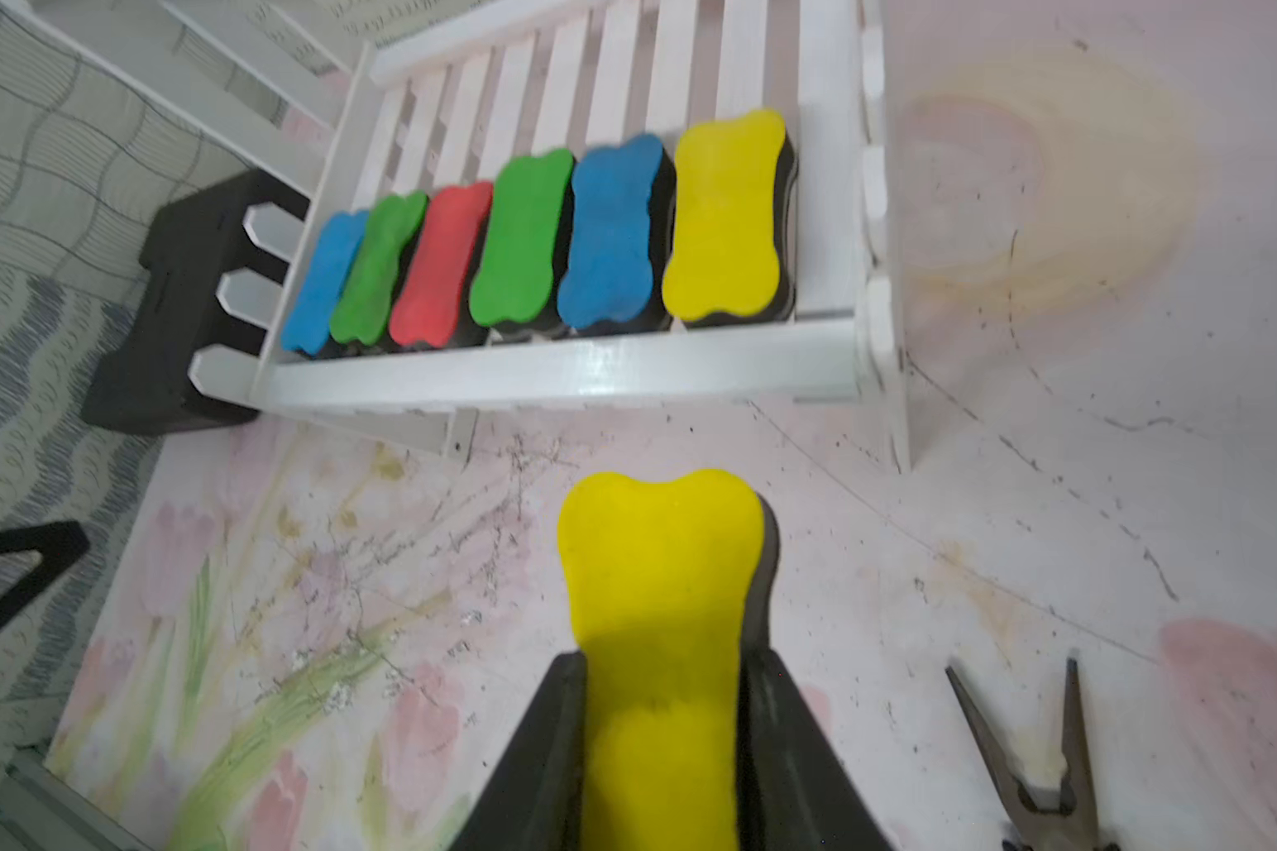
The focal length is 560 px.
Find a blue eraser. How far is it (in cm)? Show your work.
Position in the image: (305, 331)
Edge pixels: (300, 351), (346, 213)
Size in the image = sqrt((346 - 300)**2 + (351 - 213)**2) = 145 px
True size ~ 6.8 cm
Distance = focal length * true size / size in the image = 560 * 6.8 / 145 = 26.3 cm
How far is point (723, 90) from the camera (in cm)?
22.2
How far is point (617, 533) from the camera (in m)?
0.098
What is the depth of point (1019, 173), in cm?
29.4
